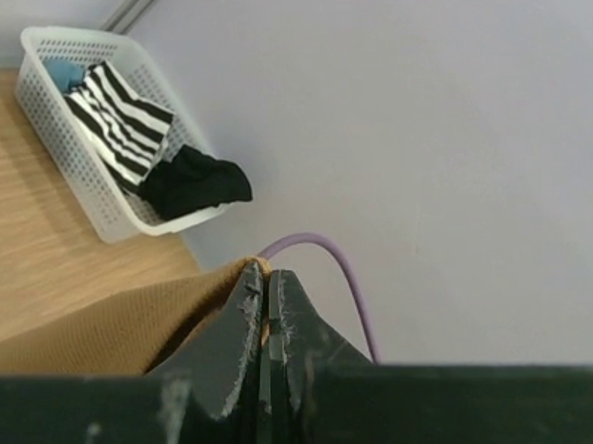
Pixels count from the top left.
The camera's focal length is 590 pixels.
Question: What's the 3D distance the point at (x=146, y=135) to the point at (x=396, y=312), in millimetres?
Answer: 492 mm

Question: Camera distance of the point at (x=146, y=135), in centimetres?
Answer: 95.5 cm

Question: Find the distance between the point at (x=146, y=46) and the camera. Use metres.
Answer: 0.993 m

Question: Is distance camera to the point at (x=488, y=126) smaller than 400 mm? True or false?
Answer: false

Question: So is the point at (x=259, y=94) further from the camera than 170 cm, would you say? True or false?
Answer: false

